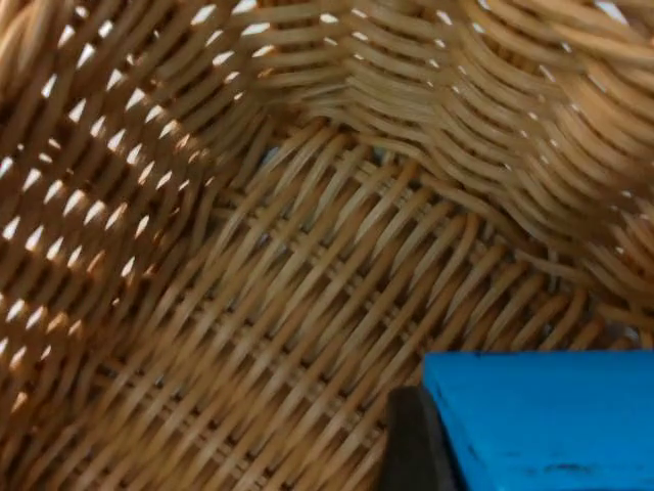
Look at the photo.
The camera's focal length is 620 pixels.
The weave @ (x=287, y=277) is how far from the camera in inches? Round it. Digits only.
6
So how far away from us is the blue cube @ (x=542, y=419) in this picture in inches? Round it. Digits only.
4
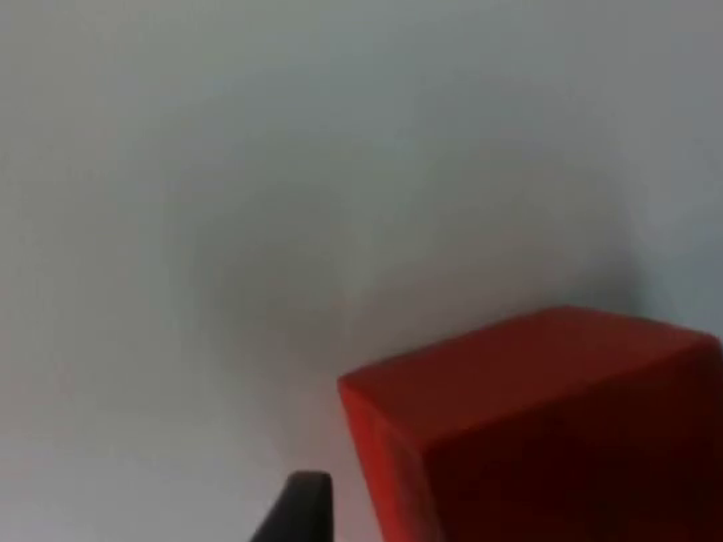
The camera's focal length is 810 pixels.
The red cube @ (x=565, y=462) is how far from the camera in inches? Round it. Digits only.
5
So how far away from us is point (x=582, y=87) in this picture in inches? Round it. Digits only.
7
